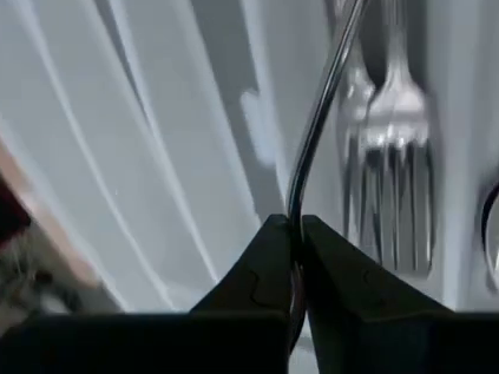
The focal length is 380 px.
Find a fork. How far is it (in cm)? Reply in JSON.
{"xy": [398, 142], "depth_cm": 15.7}
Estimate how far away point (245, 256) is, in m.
0.08
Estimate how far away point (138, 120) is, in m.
0.22
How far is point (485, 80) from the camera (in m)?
0.13
